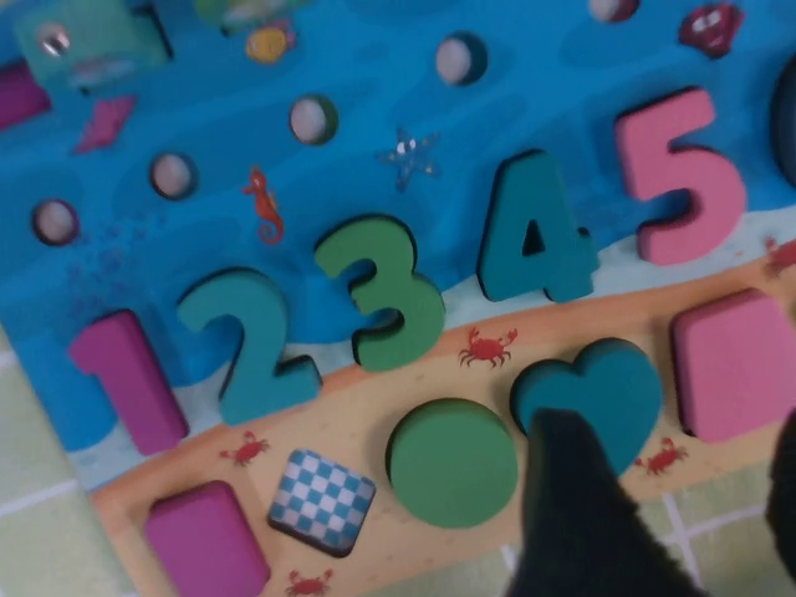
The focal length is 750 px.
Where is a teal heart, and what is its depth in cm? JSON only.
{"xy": [610, 386], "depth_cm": 18.9}
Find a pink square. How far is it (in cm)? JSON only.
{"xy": [734, 361], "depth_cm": 19.1}
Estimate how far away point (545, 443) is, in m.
0.10
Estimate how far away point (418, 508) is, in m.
0.20
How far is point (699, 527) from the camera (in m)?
0.21
